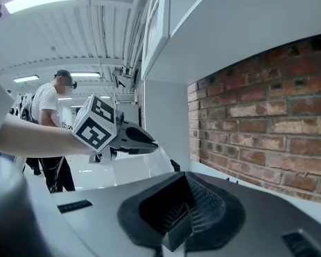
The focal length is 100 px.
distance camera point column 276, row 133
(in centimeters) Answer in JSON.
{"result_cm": 19.8}
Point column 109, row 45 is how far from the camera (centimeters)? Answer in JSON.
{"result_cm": 198.4}
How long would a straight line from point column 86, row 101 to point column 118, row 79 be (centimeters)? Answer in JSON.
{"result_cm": 358.3}
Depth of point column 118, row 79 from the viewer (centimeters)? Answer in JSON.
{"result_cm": 319.8}
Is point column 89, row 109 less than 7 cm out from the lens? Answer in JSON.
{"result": false}
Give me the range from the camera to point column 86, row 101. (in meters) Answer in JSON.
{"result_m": 0.195}
